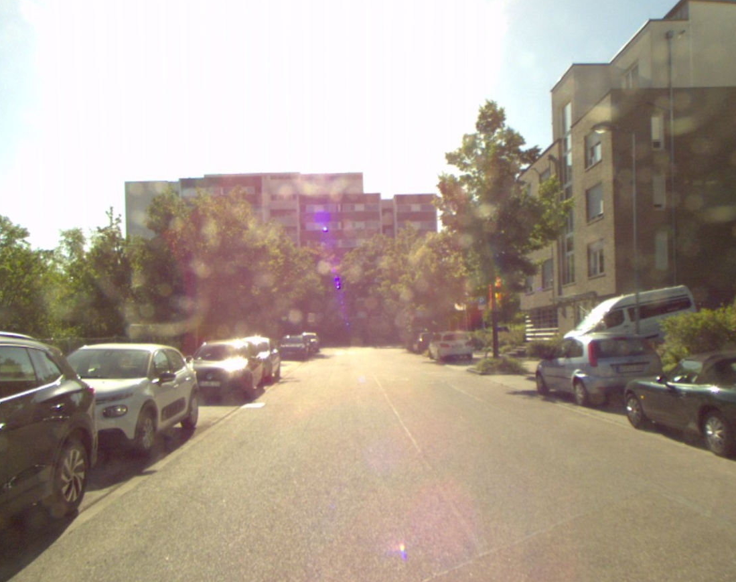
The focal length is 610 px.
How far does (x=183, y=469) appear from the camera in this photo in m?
7.67

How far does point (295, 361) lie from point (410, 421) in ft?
76.2

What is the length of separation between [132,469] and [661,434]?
7.87m

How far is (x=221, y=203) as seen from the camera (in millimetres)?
34167

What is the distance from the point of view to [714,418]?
768 cm

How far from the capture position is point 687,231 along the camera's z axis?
29.8 meters

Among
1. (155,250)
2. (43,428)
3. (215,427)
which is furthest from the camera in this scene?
(155,250)

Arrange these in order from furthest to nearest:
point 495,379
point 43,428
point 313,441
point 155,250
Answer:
point 155,250 → point 495,379 → point 313,441 → point 43,428

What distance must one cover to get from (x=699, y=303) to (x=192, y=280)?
2123cm

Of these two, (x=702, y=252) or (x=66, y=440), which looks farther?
(x=702, y=252)

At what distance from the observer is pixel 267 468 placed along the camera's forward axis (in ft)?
25.1

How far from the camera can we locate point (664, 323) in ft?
78.4

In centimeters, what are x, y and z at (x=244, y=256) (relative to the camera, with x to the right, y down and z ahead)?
(-639, -169, 3128)

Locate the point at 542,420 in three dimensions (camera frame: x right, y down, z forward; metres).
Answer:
(3.17, 2.41, 11.13)

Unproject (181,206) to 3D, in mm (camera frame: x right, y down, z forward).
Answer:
(-9101, -3975, 29684)

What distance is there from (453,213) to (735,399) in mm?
15383

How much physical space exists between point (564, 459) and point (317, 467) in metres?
3.21

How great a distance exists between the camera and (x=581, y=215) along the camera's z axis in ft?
111

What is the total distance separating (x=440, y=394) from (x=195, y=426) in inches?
293

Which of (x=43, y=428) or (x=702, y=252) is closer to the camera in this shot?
(x=43, y=428)

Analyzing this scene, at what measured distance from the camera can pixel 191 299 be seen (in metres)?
32.8

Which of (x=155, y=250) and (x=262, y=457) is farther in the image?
(x=155, y=250)

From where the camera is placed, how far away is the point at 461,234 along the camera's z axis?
2216cm
